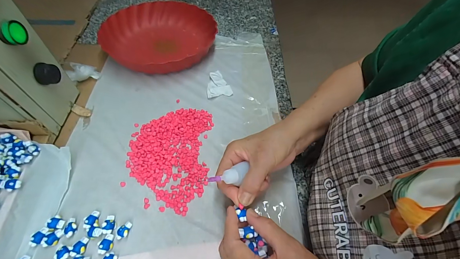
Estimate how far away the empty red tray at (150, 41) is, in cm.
47.9
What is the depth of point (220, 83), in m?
0.415
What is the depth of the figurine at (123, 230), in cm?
26.7
